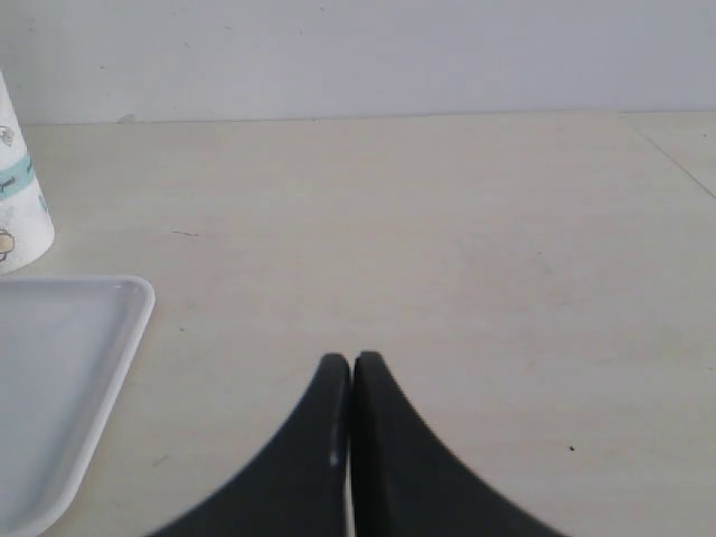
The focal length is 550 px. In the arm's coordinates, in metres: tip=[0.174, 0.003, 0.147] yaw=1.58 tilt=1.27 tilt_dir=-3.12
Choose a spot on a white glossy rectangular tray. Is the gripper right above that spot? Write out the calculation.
White glossy rectangular tray: at (71, 330)
Spot straight below the gripper: below the picture
Error right in the picture ≈ -0.188 m
Error up in the picture ≈ 0.179 m
Picture right, in the arm's axes = (cos(yaw), sin(yaw)) = (cos(1.58), sin(1.58)) = (-0.009, 1.000)
Picture up, in the arm's axes = (-sin(yaw), cos(yaw)) = (-1.000, -0.009)
Move = error right · picture right + error up · picture up = -0.188 · (-0.009, 1.000) + 0.179 · (-1.000, -0.009) = (-0.177, -0.190) m
Target = tip + move = (0.174, 0.003) + (-0.177, -0.190) = (-0.003, -0.187) m
Length of the move = √((-0.177)² + (-0.190)²) = 0.260 m
Lined up (within 0.02 m)? 0.260 ≥ 0.02, so no
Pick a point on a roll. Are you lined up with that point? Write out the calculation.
Roll: at (26, 223)
Spot straight below the gripper: below the picture
Error right in the picture ≈ -0.248 m
Error up in the picture ≈ 0.264 m
Picture right, in the arm's axes = (cos(yaw), sin(yaw)) = (cos(1.58), sin(1.58)) = (-0.009, 1.000)
Picture up, in the arm's axes = (-sin(yaw), cos(yaw)) = (-1.000, -0.009)
Move = error right · picture right + error up · picture up = -0.248 · (-0.009, 1.000) + 0.264 · (-1.000, -0.009) = (-0.262, -0.250) m
Target = tip + move = (0.174, 0.003) + (-0.262, -0.250) = (-0.088, -0.247) m
Length of the move = √((-0.262)² + (-0.250)²) = 0.362 m
Lined up (within 0.02 m)? 0.362 ≥ 0.02, so no
